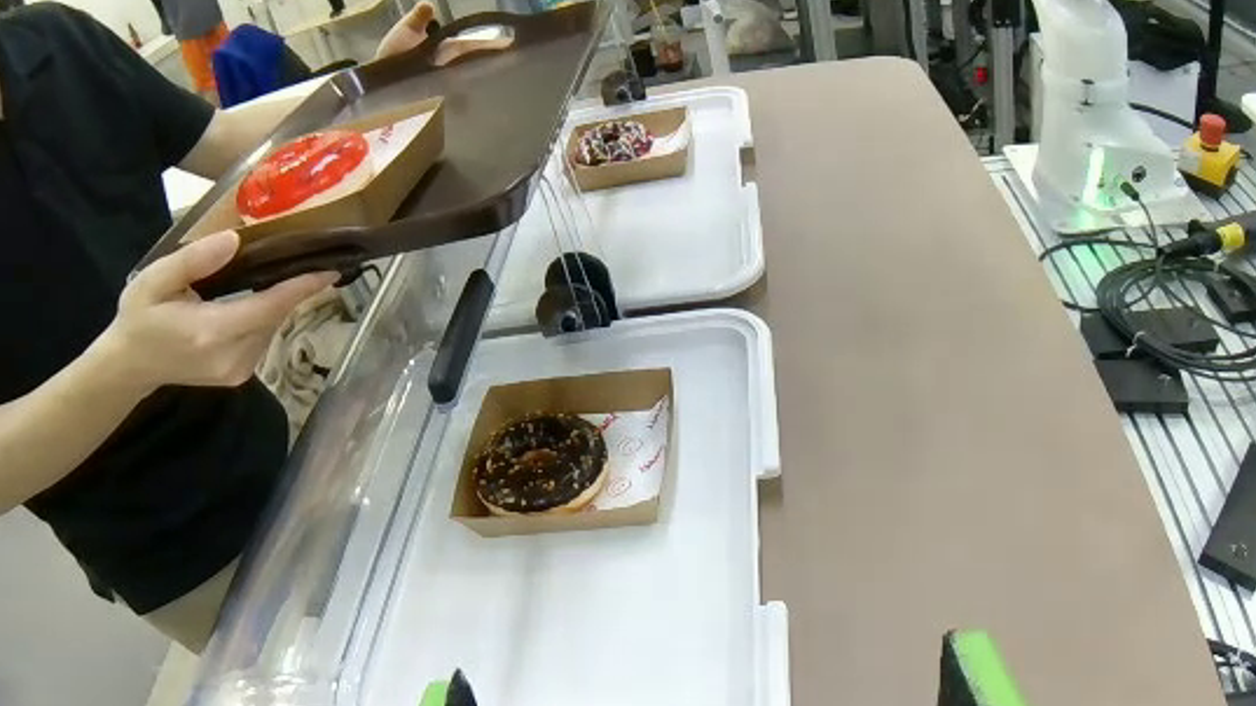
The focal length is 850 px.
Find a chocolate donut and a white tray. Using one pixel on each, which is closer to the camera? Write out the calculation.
Chocolate donut: at (541, 466), depth ≈ 56.8 cm
White tray: at (623, 653), depth ≈ 47.7 cm
Compare the depths: 47.7 < 56.8
Closer to the camera: white tray
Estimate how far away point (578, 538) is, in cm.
54.7
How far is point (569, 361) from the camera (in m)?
0.667
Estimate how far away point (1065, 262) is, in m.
0.881
